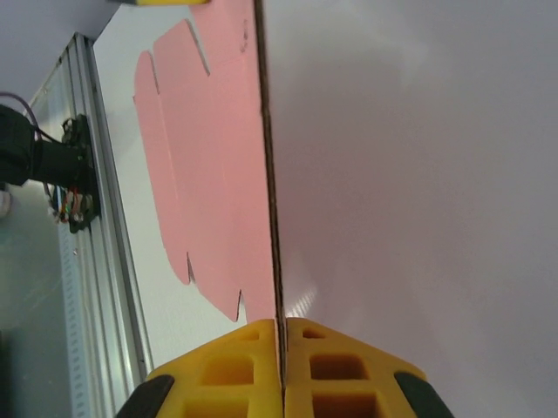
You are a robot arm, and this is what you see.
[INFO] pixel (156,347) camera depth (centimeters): 34.3
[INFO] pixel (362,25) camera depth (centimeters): 27.2
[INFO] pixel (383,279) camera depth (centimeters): 22.5
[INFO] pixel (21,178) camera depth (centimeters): 43.6
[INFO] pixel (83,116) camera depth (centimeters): 53.4
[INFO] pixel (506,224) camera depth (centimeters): 19.1
